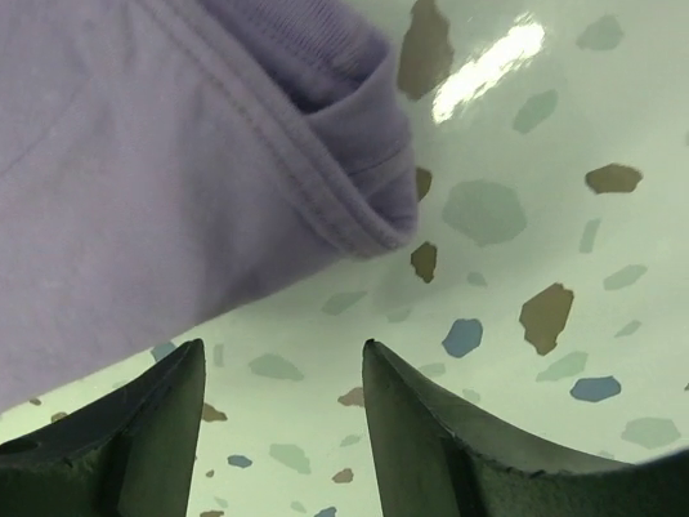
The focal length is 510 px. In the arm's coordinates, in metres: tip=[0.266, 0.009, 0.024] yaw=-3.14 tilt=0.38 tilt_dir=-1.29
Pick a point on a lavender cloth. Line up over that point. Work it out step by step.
Lavender cloth: at (141, 152)
Going straight down, the gripper lands at: (289, 319)
Offset right in the picture ≈ -0.039 m
Offset up in the picture ≈ 0.055 m
Picture right, in the arm's axes = (cos(yaw), sin(yaw)) = (cos(-3.14), sin(-3.14)) = (-1.000, -0.002)
Picture up, in the arm's axes = (-sin(yaw), cos(yaw)) = (0.002, -1.000)
Move = offset right × picture right + offset up × picture up = -0.039 × (-1.000, -0.002) + 0.055 × (0.002, -1.000) = (0.039, -0.055) m
Target = tip + move = (0.266, 0.009) + (0.039, -0.055) = (0.305, -0.046) m
Distance to move = √(0.039² + (-0.055)²) = 0.067 m
Already lined up (within 0.02 m)? 0.067 ≥ 0.02, so no
